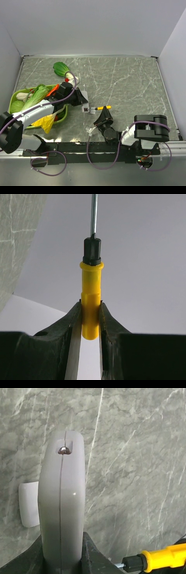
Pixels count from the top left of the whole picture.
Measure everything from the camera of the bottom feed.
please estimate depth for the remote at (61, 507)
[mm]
Approx. 79 millimetres
